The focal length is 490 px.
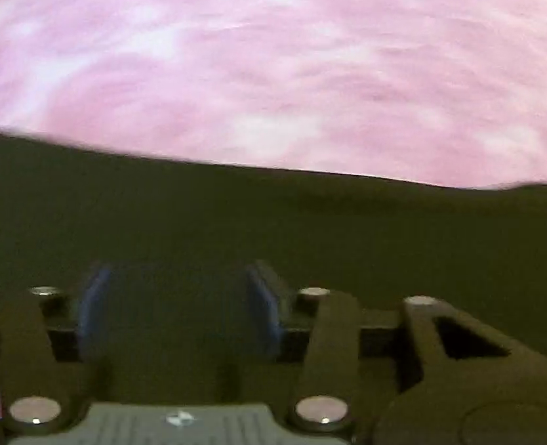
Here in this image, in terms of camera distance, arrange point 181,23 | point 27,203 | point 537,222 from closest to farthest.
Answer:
point 27,203, point 537,222, point 181,23

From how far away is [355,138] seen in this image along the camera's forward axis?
0.309 meters

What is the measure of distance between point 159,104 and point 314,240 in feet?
0.482

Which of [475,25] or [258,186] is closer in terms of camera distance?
[258,186]

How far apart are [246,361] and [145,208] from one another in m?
0.088

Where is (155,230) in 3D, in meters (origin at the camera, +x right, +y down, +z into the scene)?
(-0.055, 0.004, 0.223)

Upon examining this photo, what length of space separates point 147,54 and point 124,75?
0.098 ft

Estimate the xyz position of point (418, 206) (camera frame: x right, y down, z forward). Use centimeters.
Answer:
(7.6, -0.7, 24.7)

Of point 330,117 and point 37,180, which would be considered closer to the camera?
point 37,180

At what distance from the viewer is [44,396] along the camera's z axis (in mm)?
62

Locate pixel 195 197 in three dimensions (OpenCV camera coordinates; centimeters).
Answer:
(-3.8, -1.2, 23.4)

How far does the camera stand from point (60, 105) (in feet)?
0.958

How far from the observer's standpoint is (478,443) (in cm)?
5.7

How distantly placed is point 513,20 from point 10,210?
1.696 feet

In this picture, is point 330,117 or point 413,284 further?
point 330,117

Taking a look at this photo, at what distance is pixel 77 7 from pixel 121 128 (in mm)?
169

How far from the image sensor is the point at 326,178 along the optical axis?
248 mm

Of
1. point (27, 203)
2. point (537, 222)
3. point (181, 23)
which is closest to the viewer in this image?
point (27, 203)

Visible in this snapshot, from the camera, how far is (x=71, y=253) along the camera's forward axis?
0.690ft

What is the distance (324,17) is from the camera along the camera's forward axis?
39.8 cm

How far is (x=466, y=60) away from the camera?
0.393 metres

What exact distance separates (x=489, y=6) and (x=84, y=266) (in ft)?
1.619

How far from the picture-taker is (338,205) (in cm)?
24.2
